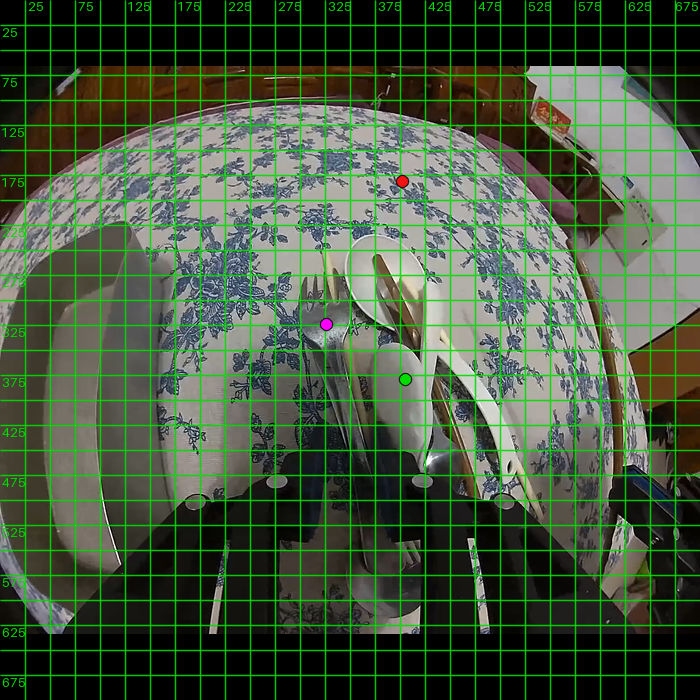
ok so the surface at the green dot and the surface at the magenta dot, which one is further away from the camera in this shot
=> The surface at the magenta dot.
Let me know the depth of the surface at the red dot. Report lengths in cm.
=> 23.3 centimeters.
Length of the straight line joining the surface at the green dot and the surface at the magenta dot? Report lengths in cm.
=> 5.3 centimeters.
